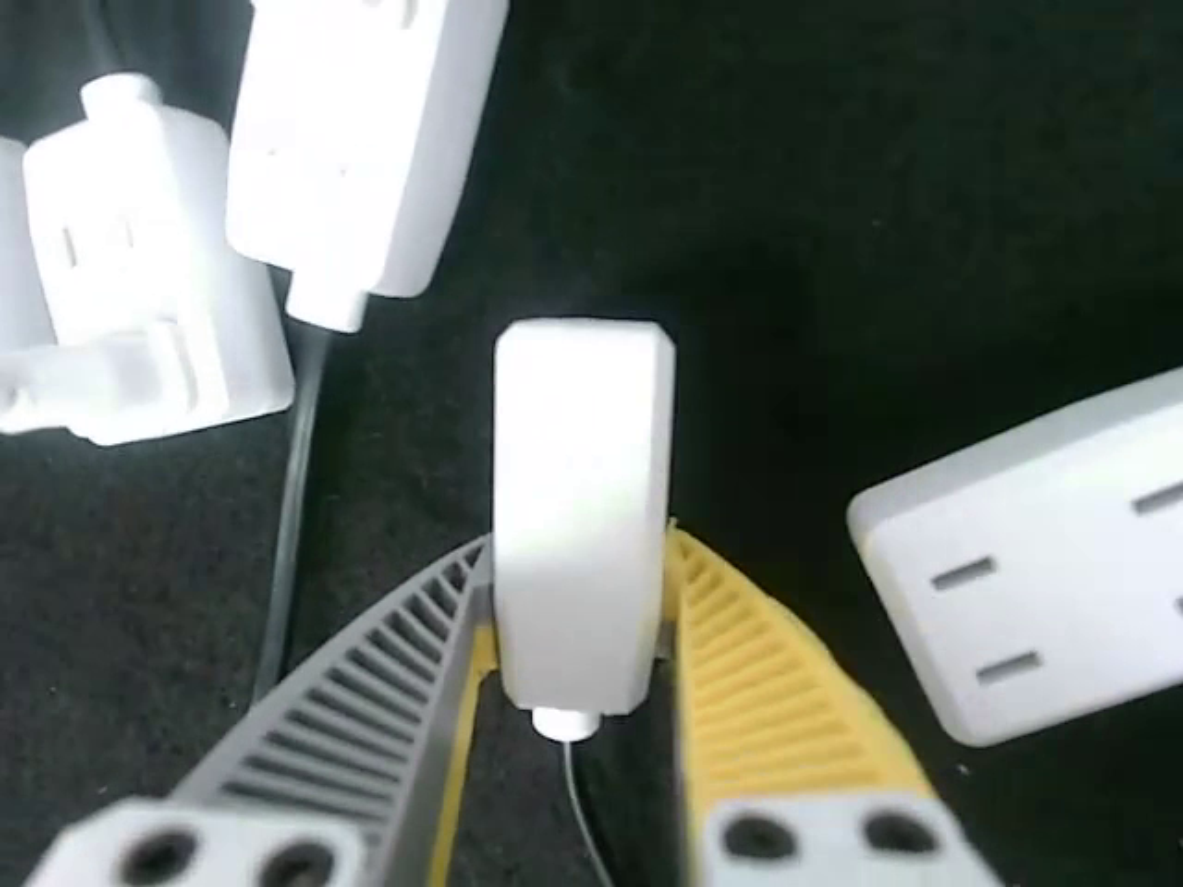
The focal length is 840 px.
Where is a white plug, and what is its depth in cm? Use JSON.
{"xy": [583, 464], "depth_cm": 10.3}
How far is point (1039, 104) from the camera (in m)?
0.105
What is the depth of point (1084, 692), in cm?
9.0
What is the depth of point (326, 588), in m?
0.139
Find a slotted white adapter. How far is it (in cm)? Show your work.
Pixel: (139, 278)
Edge pixels: (147, 78), (147, 438)
Size in the image = 438 - 78 = 360 px
True size ≈ 5.3 cm
Depth = focal length * true size / size in the image = 840 * 5.3 / 360 = 12.4 cm
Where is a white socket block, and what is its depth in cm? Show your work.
Pixel: (1036, 557)
Edge pixels: (1009, 430), (1102, 709)
Size in the image = sqrt((1102 - 1009)^2 + (709 - 430)^2) = 294 px
True size ≈ 3.2 cm
Depth = focal length * true size / size in the image = 840 * 3.2 / 294 = 9.1 cm
